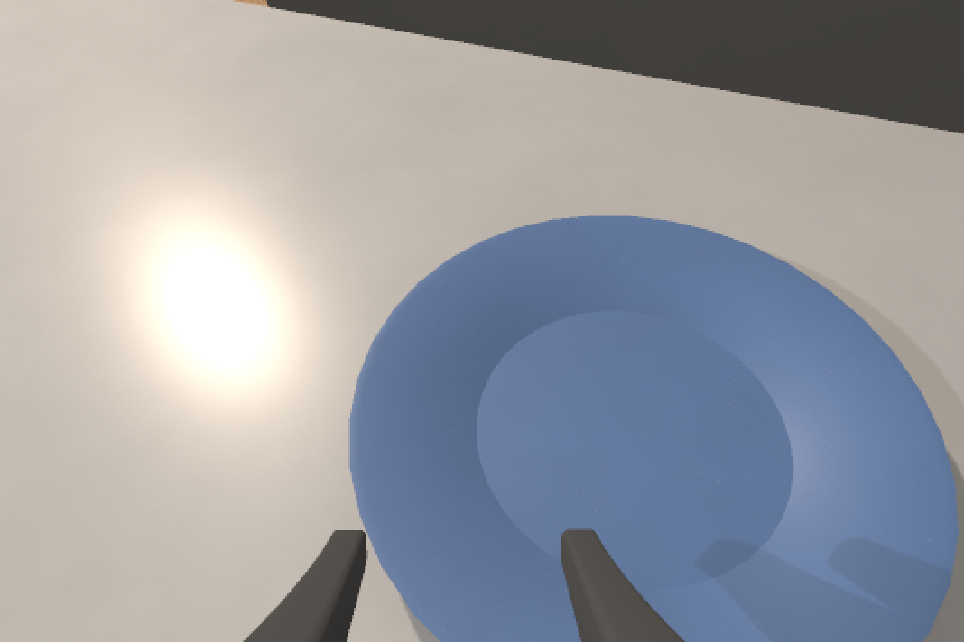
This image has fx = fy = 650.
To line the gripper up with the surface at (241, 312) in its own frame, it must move 25 mm up.
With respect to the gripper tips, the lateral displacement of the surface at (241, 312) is 82 mm to the left.
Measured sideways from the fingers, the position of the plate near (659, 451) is 58 mm to the right.
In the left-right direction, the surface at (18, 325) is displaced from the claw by 162 mm to the left.
